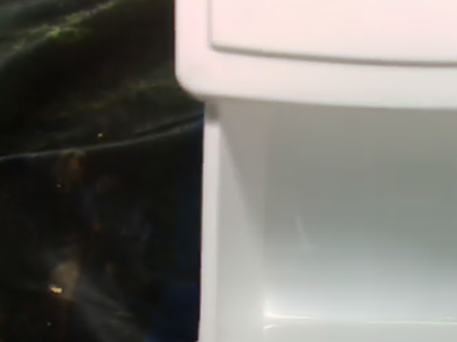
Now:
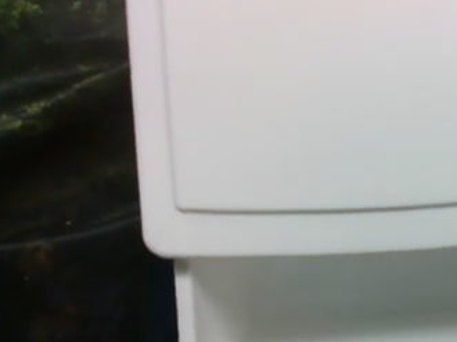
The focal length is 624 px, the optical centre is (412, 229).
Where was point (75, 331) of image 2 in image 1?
[103, 243]
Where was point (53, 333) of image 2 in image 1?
[81, 244]
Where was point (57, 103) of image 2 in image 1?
[96, 16]
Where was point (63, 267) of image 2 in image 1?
[94, 179]
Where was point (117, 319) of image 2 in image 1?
[144, 233]
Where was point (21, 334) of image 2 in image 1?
[50, 243]
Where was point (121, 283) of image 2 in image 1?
[150, 198]
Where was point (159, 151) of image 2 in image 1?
out of view
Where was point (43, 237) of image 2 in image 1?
[76, 148]
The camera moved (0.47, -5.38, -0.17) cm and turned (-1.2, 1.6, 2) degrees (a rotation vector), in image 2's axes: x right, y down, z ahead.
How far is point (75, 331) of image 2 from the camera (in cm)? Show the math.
Match in image 1: (103, 243)
Lens distortion: small
Without the rotation = (103, 243) rotated by (1.2, -1.6, -2) degrees = (82, 241)
Parallax in y = 241 - 331 = -90 px
Pixels from centre = 241 - 229 = 12 px
Depth = (focal length * move down - pixels from centre * move ahead) / parallax = (624 * (-5.38) - 12 * (-0.17)) / (-90) = (-3357.12 - (-2.04)) / (-90) = -3355.08 / (-90) = 37.3 cm
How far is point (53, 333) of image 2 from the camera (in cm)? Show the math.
Match in image 1: (81, 244)
Lens distortion: small
Without the rotation = (81, 244) rotated by (1.2, -1.6, -2) degrees = (59, 243)
Parallax in y = 243 - 333 = -90 px
Pixels from centre = 243 - 229 = 14 px
Depth = (focal length * move down - pixels from centre * move ahead) / parallax = (624 * (-5.38) - 14 * (-0.17)) / (-90) = (-3357.12 - (-2.38)) / (-90) = -3354.74 / (-90) = 37.3 cm
